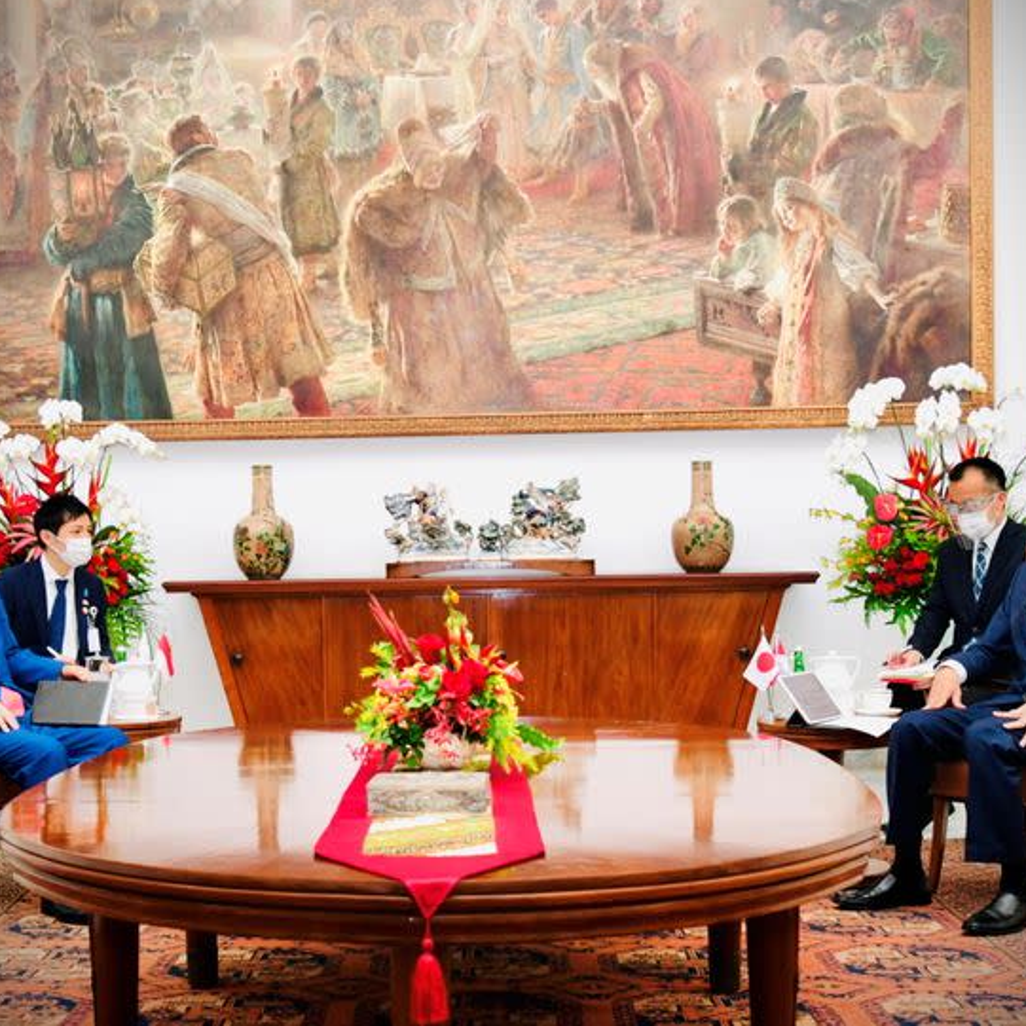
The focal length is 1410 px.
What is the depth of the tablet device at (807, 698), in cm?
522.7
